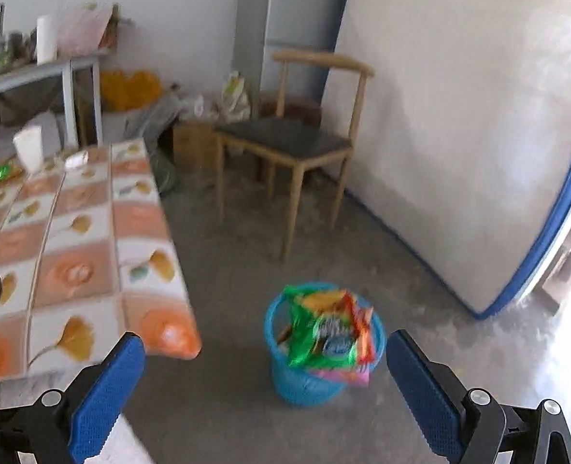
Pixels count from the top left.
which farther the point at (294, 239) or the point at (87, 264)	The point at (294, 239)
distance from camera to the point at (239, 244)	114.2 centimeters
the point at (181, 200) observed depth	137.2 centimeters
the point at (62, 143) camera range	127.8 centimeters
